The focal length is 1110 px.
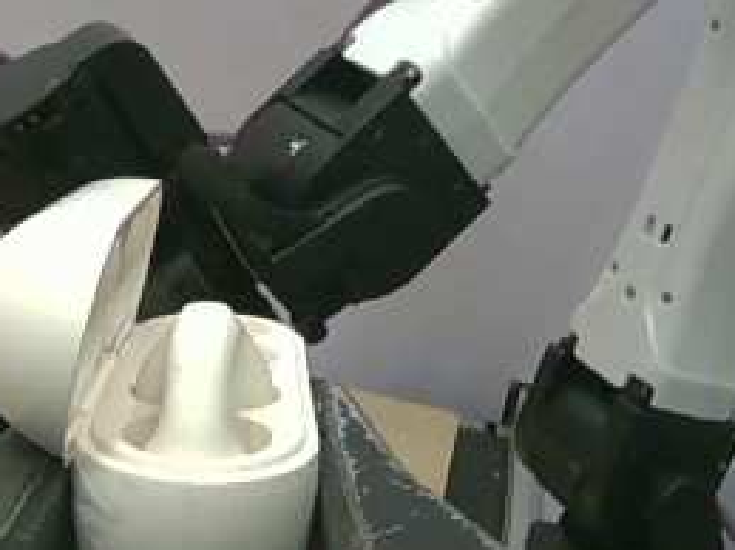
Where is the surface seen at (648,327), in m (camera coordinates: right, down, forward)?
(0.113, 0.021, 0.463)

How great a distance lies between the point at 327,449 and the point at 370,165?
24.4 centimetres

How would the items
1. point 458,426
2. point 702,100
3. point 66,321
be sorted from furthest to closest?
point 458,426 > point 702,100 > point 66,321

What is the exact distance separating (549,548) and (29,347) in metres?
0.46

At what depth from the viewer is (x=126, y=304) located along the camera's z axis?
118 millimetres

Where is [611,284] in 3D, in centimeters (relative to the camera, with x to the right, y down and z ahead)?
(10.3, 0.4, 48.5)

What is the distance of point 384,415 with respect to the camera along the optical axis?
0.76 metres

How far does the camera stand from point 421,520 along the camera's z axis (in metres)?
0.10

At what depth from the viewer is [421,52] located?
362 millimetres

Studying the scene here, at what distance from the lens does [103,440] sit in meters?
0.11

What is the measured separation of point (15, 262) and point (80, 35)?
0.25 meters

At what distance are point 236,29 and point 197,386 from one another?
2.275 ft

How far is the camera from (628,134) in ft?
2.46

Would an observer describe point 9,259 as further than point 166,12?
No

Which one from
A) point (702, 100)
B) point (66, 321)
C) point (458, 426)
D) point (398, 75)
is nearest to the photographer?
point (66, 321)

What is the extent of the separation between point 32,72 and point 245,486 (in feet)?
0.86

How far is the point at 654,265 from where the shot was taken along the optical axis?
465 millimetres

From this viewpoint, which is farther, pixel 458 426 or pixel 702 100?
pixel 458 426

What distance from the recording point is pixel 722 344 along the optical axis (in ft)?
1.52

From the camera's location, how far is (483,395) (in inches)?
32.60

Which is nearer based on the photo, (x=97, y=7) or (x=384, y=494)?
(x=384, y=494)

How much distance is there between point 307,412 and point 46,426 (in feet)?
0.09

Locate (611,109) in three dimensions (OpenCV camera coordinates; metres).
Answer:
(0.161, -0.111, 0.749)
